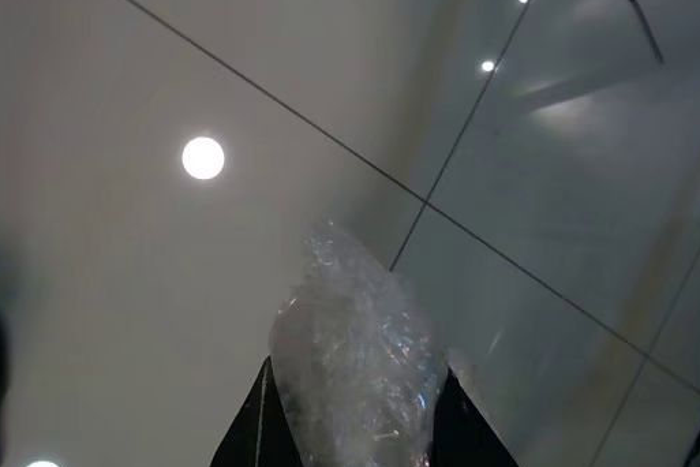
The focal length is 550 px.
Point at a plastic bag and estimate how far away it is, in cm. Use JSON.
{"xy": [359, 365], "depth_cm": 7.8}
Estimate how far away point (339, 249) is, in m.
0.094
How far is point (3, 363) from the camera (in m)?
0.568
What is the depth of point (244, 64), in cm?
67.1
